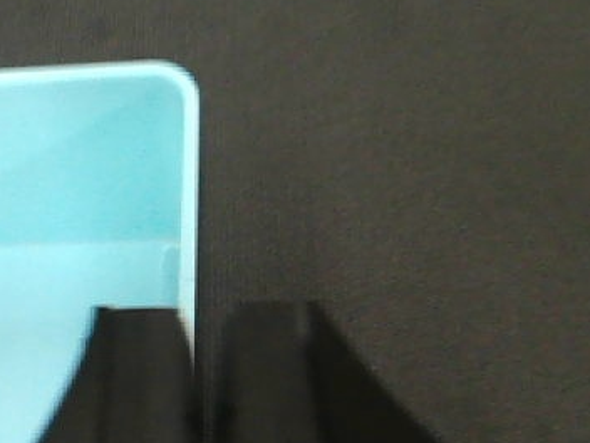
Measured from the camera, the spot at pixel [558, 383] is 30.8 cm away.
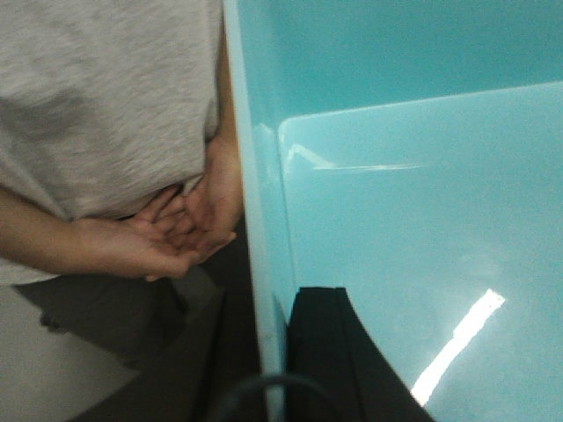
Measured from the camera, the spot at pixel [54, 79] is 28.6 cm away.
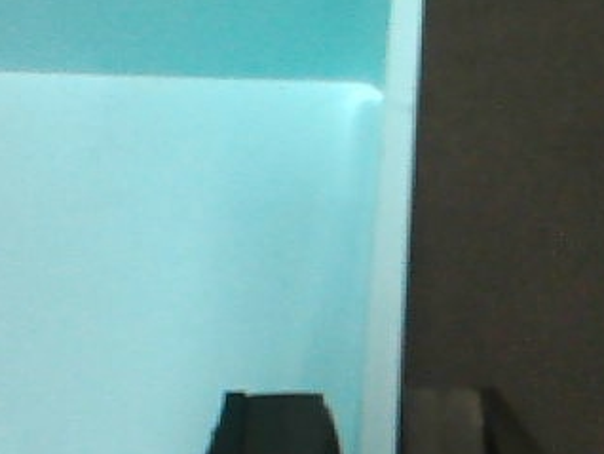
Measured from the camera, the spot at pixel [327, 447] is 10.5 cm away.
